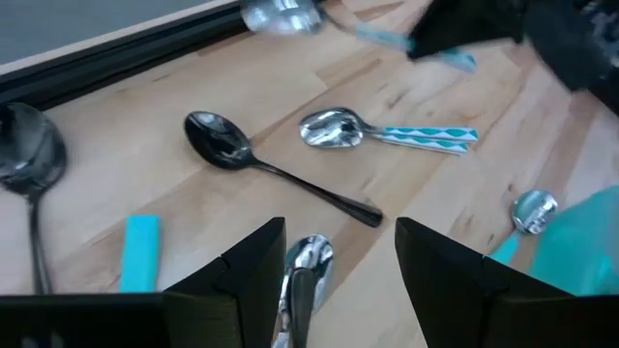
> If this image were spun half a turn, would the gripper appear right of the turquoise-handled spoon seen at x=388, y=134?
yes
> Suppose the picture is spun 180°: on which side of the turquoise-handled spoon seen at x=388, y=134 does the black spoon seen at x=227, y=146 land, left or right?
right
